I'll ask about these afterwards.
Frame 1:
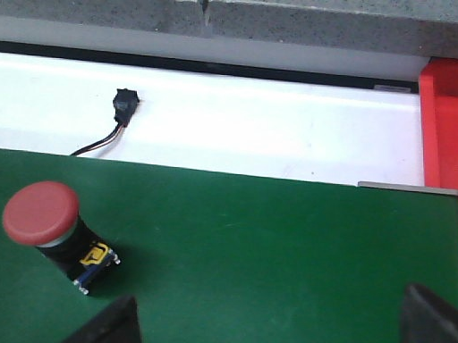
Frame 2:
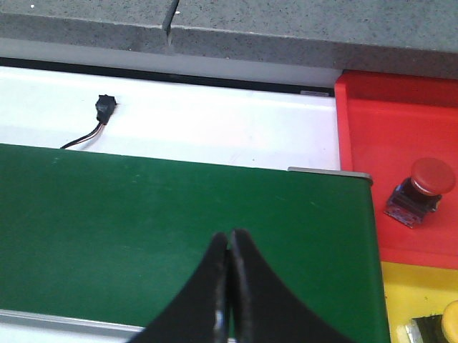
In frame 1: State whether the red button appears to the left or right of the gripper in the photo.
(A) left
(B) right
(A) left
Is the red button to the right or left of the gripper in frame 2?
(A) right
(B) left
(A) right
